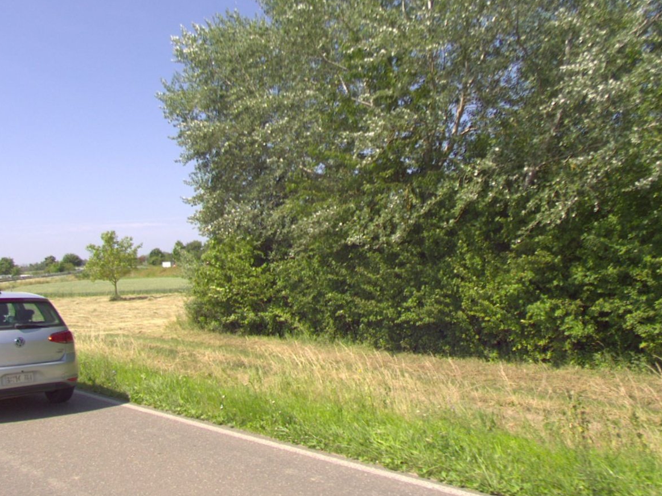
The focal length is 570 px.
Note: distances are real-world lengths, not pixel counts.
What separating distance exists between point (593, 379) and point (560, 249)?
106 inches

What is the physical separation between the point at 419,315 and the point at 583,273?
3.90m

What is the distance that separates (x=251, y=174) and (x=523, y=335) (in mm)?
12376

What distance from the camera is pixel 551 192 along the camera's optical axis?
41.7 ft

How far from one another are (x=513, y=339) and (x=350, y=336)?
16.0 ft

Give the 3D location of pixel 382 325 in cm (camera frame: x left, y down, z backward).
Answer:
(-143, 214, -1625)

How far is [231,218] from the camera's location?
17895 millimetres

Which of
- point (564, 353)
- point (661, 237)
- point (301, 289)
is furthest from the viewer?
point (301, 289)

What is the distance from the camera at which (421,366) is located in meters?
14.1

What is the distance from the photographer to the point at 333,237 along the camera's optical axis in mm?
17931

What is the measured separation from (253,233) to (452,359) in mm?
7193

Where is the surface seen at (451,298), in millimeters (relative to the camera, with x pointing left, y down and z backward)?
(-2937, 1227, -14188)

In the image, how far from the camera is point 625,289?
1233cm

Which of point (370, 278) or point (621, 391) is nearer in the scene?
point (621, 391)

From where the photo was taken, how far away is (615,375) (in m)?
12.1

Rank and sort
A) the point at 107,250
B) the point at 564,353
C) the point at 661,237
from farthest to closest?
the point at 107,250 > the point at 564,353 > the point at 661,237

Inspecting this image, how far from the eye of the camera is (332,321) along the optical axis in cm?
1770

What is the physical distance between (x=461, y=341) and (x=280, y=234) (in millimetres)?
6171

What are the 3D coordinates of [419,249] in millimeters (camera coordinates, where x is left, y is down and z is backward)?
(-2192, 56, -14498)

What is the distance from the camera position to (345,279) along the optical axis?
649 inches

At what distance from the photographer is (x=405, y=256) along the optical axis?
48.1 feet

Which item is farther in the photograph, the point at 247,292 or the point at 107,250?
the point at 107,250

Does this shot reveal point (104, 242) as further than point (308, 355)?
Yes
